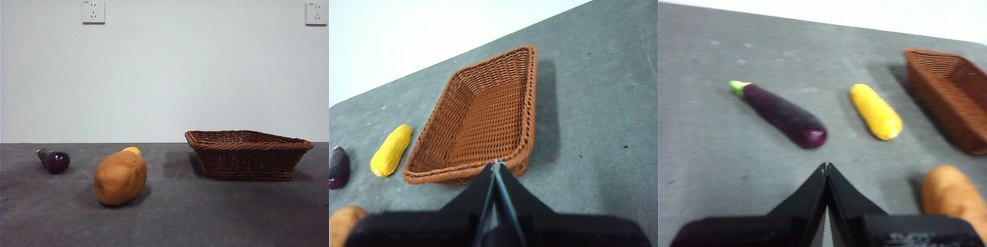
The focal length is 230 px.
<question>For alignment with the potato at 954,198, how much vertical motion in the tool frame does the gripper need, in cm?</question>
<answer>down 8.8</answer>
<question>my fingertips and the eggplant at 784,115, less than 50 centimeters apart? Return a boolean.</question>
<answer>True</answer>
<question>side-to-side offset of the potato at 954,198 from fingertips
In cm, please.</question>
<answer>right 13.4</answer>
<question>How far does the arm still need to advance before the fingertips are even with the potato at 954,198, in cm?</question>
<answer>8.8</answer>
